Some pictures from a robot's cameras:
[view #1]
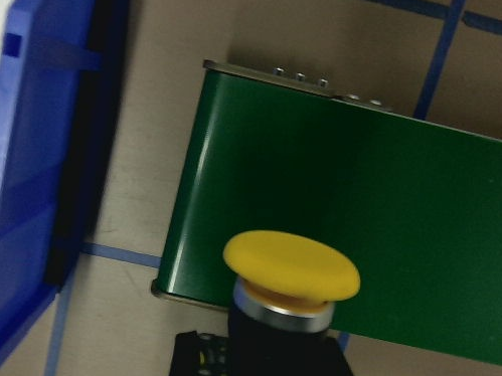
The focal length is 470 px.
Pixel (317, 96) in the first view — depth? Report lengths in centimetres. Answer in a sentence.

It's roughly 29.3 centimeters from the lens.

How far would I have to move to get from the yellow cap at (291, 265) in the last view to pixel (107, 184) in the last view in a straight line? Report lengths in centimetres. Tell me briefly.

About 25.1 centimeters apart.

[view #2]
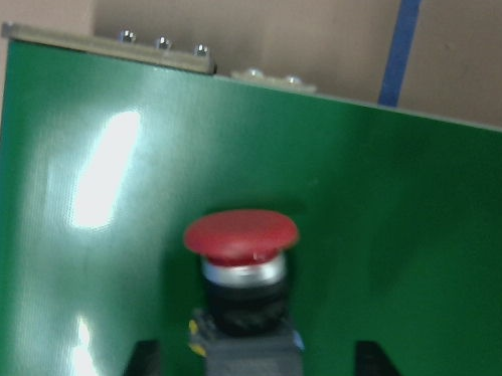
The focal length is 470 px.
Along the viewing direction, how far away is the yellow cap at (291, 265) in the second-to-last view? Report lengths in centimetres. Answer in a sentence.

It's about 15.2 centimeters away.

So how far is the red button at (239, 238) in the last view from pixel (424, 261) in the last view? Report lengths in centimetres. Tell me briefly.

~7.5 centimeters

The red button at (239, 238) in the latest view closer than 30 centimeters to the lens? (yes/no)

Yes.

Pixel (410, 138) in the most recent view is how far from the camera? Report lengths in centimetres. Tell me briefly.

Approximately 17.8 centimeters.

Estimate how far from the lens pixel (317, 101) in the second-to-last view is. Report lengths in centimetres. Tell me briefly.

Roughly 29.3 centimeters.

